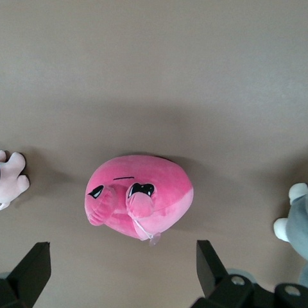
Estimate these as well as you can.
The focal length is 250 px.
how much further back is point x=179, y=158 compared to the pink toy at x=140, y=205
Answer in metres. A rough figure will do. Return JSON. Answer: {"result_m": 0.17}
how much further back is point x=203, y=12 compared to point x=245, y=293
Answer in metres. A rough figure will do. Return JSON. Answer: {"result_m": 0.33}
How far away from the viewer does point x=235, y=133 sit (metres)? A rough figure will do. Return JSON. Answer: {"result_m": 0.45}
What's the depth to point x=102, y=87 (metres)? A rough figure will do. Return JSON. Answer: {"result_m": 0.49}
Along the viewing direction, how far away is point x=216, y=157 (metres)? A rough figure will do. Return JSON. Answer: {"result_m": 0.47}
What is the distance between the camera and point x=266, y=202 (metres)? A rough figure will do. Return JSON. Answer: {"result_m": 0.46}
